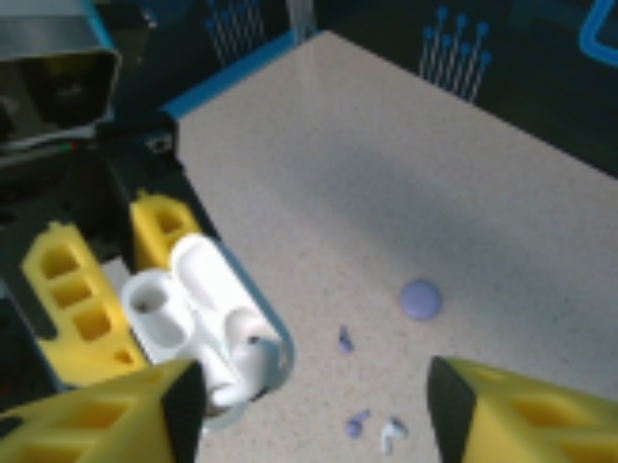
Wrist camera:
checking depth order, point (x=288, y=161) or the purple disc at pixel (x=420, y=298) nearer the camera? the purple disc at pixel (x=420, y=298)
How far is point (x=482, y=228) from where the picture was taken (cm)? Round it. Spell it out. fifty-two centimetres
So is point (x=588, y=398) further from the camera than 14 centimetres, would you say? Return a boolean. false
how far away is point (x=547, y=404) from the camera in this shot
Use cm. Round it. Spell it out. seven centimetres
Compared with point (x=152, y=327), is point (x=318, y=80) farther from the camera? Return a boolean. true
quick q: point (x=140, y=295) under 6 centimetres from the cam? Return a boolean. false
